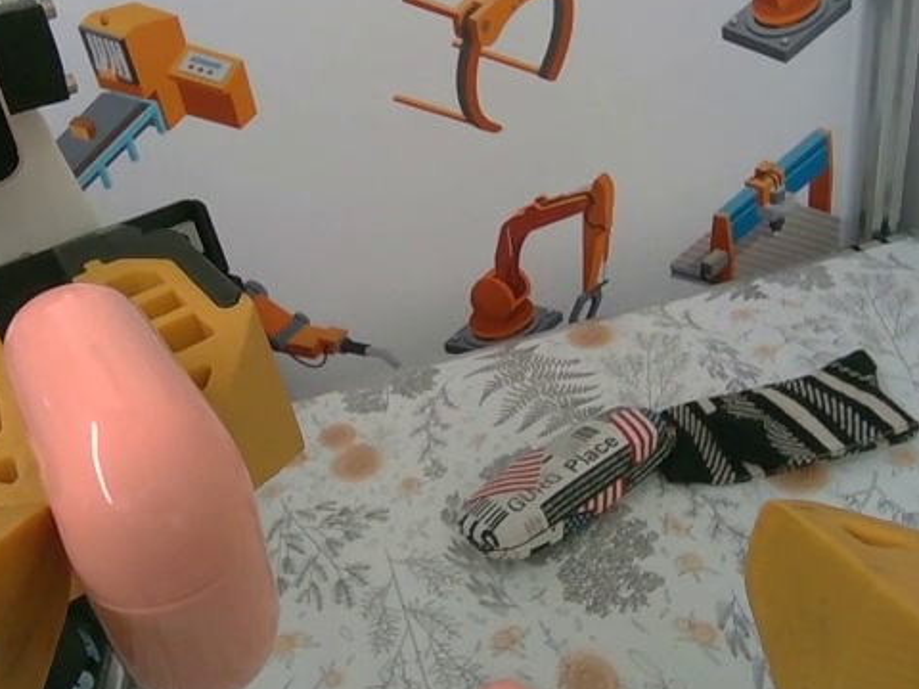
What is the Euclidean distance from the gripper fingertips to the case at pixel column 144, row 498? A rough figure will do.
about 3 centimeters
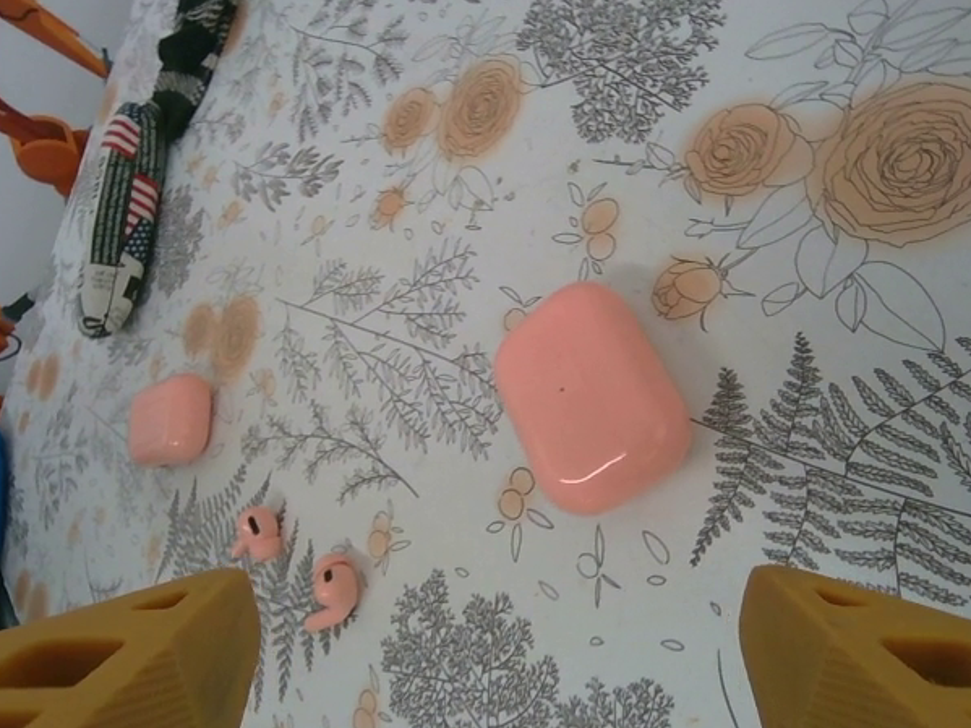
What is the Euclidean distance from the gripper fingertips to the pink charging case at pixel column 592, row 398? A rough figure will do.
about 7 centimeters
